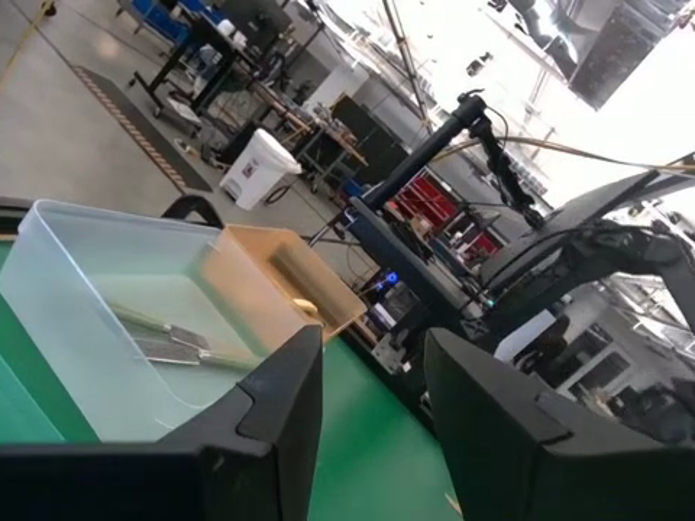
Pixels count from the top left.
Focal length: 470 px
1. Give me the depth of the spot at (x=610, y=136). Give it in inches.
The depth of the spot at (x=610, y=136) is 167.7 in.
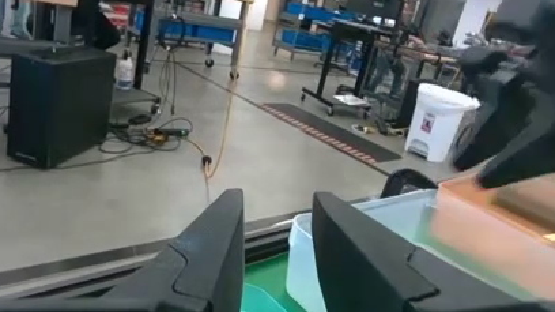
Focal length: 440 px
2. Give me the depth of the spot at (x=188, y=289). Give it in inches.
The depth of the spot at (x=188, y=289) is 2.4 in.
